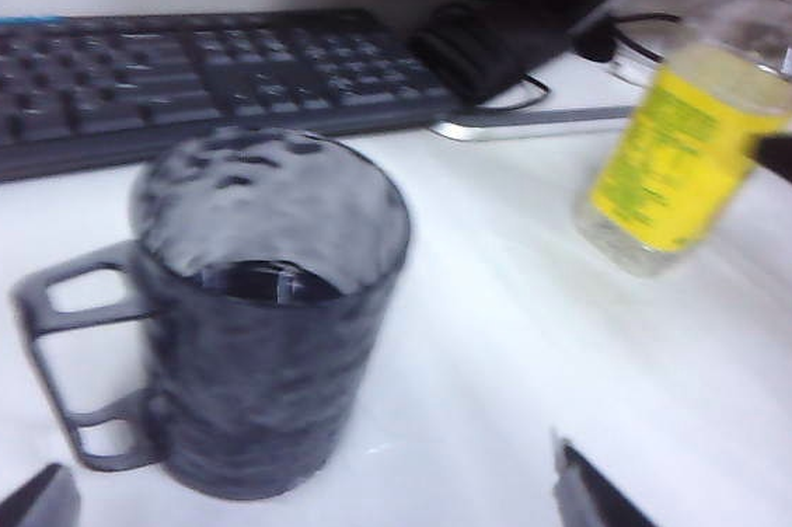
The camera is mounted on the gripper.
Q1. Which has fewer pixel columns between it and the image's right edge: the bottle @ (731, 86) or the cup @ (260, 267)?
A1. The bottle.

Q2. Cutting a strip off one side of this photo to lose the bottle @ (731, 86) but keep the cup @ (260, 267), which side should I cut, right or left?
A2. Right.

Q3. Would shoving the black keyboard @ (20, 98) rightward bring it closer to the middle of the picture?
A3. Yes.

